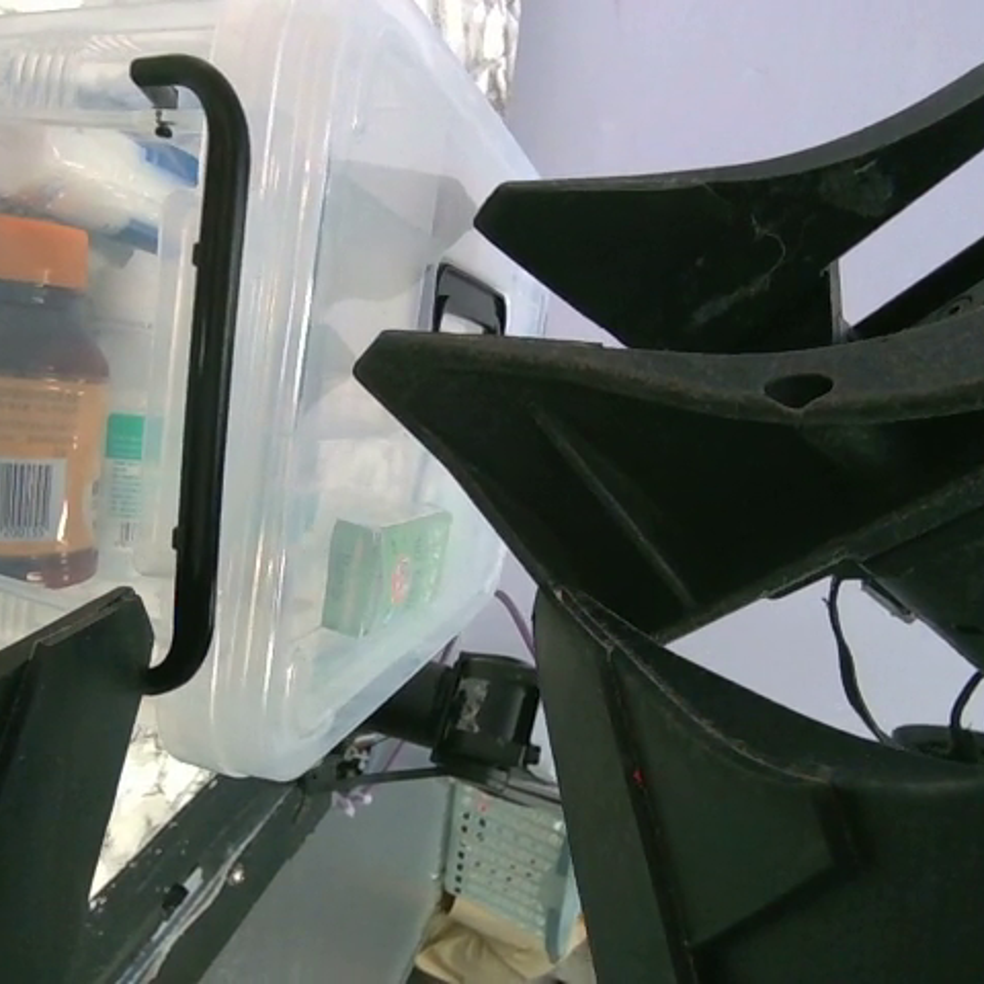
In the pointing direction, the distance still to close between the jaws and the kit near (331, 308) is 4.6 centimeters.
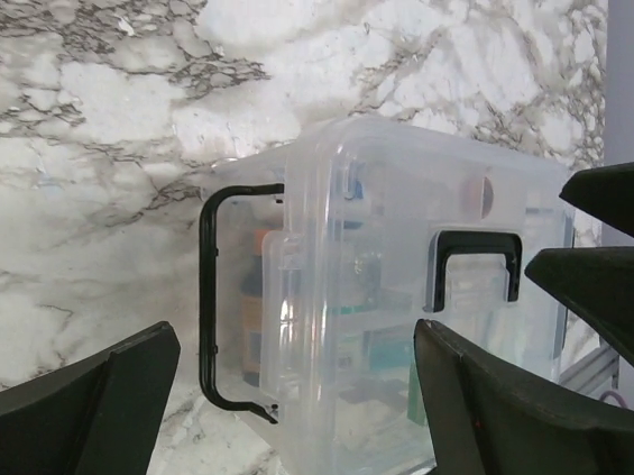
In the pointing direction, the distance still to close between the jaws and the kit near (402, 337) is 2.9 centimeters.
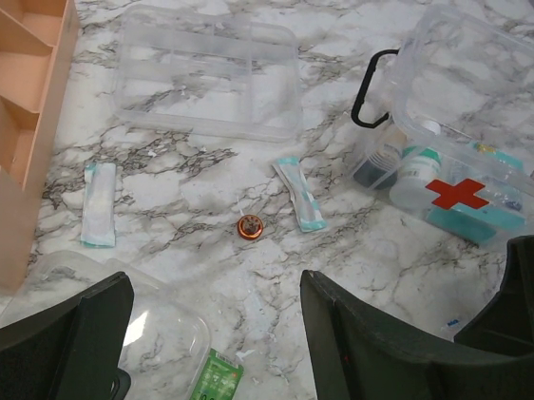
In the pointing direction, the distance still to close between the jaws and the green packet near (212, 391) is 1.5 centimeters.
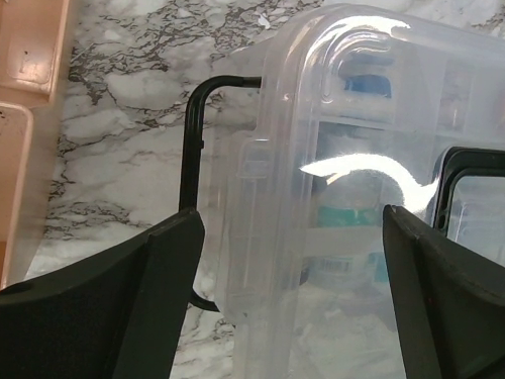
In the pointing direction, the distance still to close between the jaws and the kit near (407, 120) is 2.3 centimeters.
